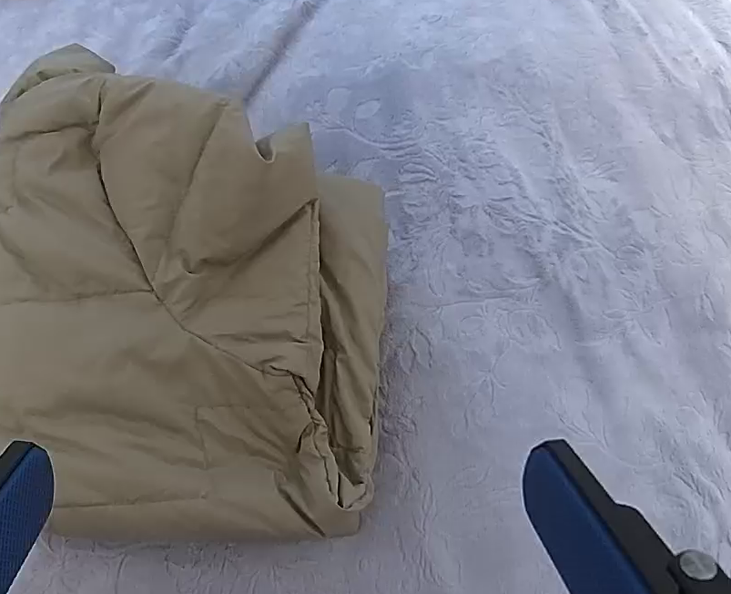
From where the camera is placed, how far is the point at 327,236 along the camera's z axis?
1.267 ft

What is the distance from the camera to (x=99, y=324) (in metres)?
0.30

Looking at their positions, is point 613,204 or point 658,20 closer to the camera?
point 613,204

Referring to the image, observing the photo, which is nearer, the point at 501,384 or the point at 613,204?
the point at 501,384

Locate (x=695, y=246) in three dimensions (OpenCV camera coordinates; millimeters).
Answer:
(307, -44, 451)

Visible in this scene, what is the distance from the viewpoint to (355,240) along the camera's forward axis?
15.42 inches

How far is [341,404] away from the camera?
0.35m

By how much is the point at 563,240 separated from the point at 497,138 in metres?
0.12

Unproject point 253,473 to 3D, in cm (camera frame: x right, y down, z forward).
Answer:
(-6.5, 10.6, 32.0)

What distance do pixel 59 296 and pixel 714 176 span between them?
58.4cm

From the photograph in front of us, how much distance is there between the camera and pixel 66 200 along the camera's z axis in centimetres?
31.0

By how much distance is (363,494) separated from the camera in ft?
1.06

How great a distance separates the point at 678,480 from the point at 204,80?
549 mm

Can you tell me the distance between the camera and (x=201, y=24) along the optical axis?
55.6 cm

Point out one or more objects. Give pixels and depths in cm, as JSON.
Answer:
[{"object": "tan padded jacket", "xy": [166, 303], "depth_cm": 31.1}, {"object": "lilac bedspread", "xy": [574, 211], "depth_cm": 45.9}]

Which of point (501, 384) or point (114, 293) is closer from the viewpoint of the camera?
point (114, 293)

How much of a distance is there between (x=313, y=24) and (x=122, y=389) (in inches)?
17.42

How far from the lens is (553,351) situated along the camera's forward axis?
1.320 ft
